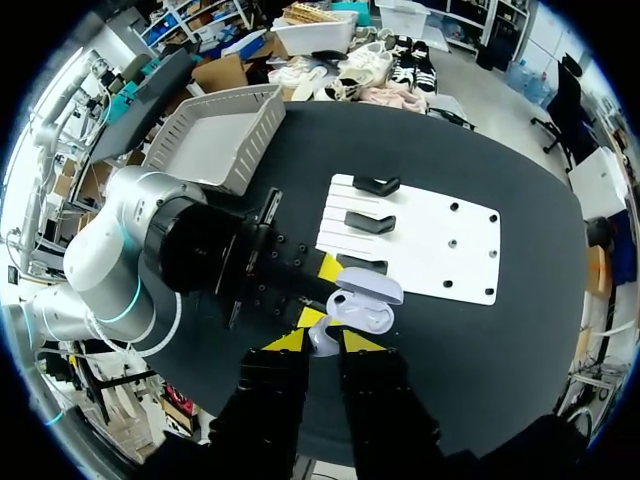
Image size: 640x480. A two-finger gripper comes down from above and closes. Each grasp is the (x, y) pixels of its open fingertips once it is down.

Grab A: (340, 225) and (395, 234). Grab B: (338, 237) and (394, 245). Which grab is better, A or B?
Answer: A

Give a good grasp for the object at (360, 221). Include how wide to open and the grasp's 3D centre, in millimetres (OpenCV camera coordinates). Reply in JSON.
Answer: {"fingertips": [[366, 240], [370, 213]], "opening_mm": 41, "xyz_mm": [63, -35, 294]}

